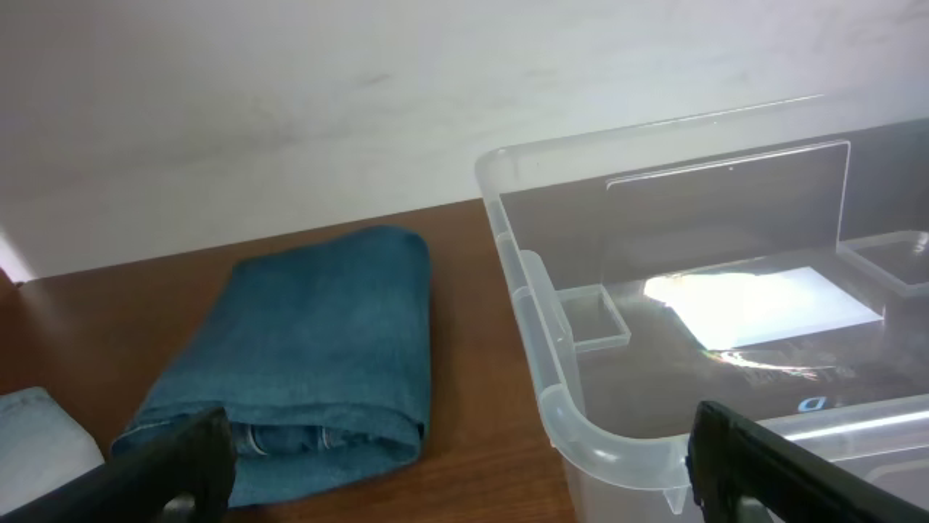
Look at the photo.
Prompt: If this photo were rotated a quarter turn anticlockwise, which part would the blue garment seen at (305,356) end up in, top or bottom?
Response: Bottom.

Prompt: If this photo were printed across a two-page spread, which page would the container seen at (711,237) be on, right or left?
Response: Right.

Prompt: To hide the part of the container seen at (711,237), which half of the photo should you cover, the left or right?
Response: Right.

